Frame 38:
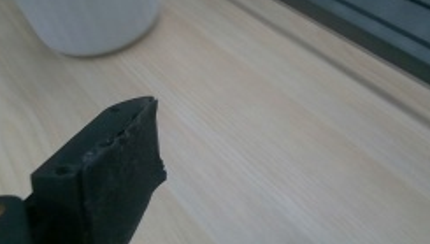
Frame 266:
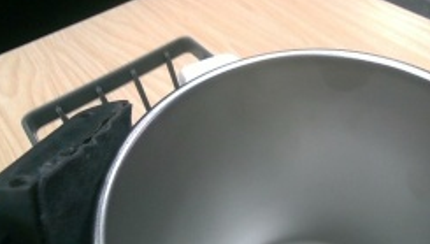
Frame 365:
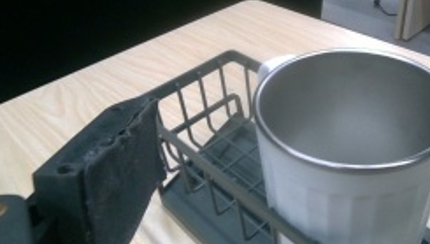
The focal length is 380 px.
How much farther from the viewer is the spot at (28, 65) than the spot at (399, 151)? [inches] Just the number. 30.2
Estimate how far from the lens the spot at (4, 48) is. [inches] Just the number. 35.8
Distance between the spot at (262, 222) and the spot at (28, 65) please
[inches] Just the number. 33.9
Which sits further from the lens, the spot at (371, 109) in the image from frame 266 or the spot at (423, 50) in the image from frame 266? spot at (423, 50) in the image from frame 266
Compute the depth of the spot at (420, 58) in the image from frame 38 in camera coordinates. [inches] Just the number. 7.6
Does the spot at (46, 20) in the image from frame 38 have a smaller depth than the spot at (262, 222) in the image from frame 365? Yes.
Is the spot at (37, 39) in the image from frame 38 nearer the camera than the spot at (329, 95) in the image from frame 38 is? No.
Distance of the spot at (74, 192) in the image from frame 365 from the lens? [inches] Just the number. 2.6
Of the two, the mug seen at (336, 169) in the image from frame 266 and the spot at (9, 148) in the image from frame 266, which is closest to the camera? mug seen at (336, 169) in the image from frame 266
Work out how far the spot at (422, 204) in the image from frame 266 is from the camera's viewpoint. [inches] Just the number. 3.4
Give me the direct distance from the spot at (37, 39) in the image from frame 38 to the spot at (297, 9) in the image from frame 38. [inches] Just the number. 7.1
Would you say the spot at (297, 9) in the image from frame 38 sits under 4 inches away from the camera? No.
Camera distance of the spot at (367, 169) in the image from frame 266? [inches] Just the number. 3.7
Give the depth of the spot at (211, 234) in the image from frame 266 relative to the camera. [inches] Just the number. 3.9
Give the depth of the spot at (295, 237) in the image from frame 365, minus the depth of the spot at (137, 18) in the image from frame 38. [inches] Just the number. -3.0
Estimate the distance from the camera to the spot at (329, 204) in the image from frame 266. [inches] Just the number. 4.1
